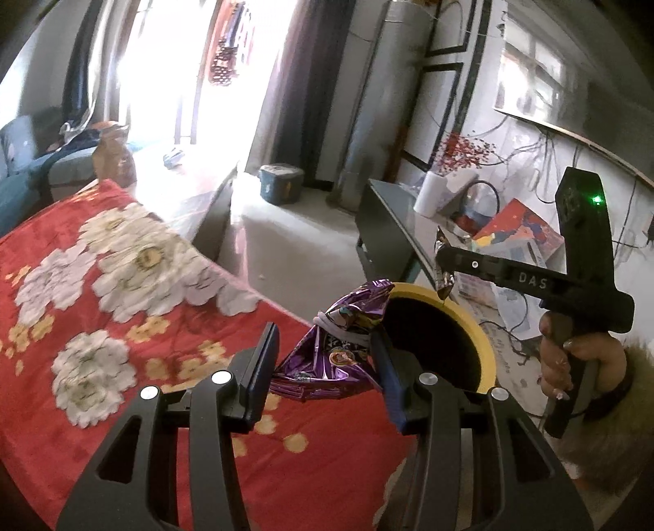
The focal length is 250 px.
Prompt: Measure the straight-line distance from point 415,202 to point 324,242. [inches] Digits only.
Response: 23.2

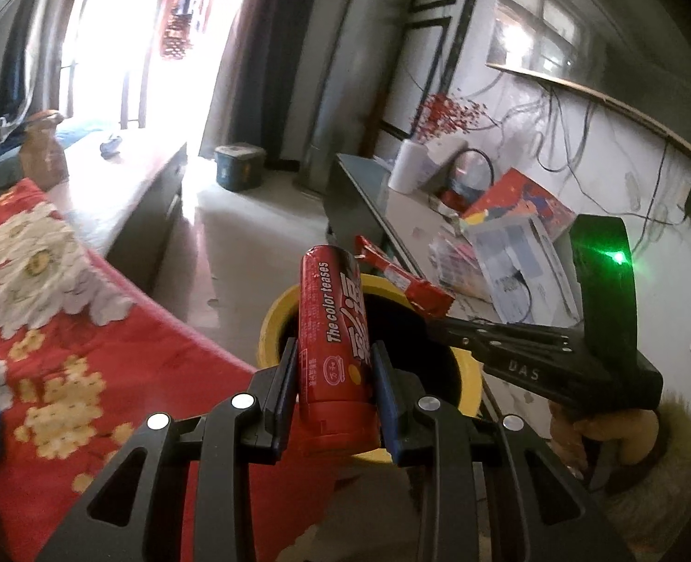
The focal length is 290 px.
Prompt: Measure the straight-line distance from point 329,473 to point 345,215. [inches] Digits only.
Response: 39.0

